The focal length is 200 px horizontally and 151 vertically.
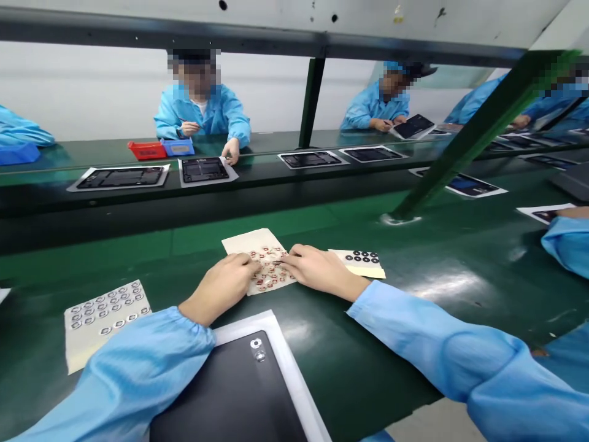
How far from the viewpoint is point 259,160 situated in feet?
3.54

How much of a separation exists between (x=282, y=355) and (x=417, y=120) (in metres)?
1.75

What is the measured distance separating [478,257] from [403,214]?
0.21 meters

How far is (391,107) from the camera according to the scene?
1.37 m

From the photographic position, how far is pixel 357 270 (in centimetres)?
41.8

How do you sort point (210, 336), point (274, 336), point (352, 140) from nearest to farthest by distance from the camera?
1. point (210, 336)
2. point (274, 336)
3. point (352, 140)

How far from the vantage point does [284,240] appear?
1.541 feet

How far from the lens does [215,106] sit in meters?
0.97

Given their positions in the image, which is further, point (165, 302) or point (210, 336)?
point (165, 302)

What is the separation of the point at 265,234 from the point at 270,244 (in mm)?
43

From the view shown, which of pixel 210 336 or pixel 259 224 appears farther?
pixel 259 224

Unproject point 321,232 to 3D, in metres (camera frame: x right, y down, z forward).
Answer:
(0.067, 0.040, 0.505)

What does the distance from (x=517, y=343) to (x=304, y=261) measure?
29.8 cm

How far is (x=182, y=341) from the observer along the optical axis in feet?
0.69

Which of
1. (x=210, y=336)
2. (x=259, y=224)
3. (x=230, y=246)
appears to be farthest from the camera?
(x=259, y=224)

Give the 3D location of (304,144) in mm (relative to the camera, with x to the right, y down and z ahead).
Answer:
(45, -499, 971)

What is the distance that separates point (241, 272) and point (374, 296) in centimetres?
20.7

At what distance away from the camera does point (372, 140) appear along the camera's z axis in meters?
1.41

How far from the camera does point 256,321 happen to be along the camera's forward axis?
12.14 inches

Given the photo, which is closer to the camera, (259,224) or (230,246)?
(230,246)

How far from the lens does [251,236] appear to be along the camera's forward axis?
474 millimetres

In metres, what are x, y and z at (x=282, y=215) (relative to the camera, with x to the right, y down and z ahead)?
(-0.036, -0.019, 0.559)

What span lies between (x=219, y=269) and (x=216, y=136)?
1188mm
